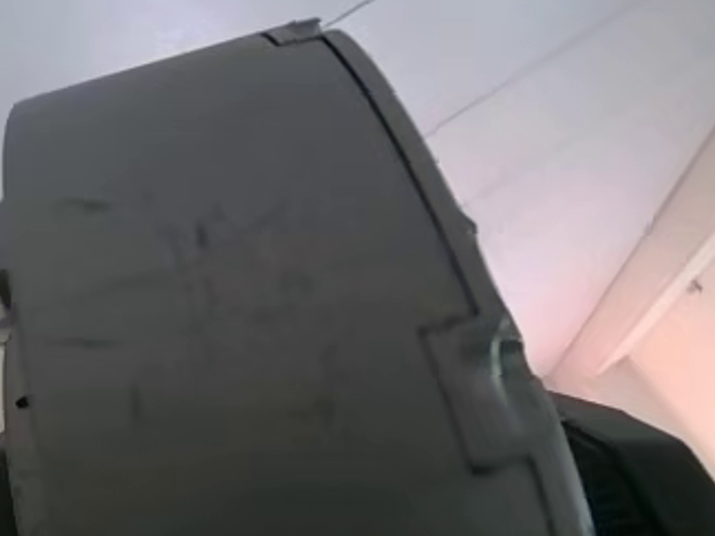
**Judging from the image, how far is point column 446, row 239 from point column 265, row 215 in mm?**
15 millimeters

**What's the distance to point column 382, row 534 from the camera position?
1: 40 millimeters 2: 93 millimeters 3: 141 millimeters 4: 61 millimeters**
4: 61 millimeters

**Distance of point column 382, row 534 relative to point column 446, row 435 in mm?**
8 millimeters

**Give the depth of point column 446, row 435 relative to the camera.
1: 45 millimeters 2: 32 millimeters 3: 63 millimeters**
3: 63 millimeters

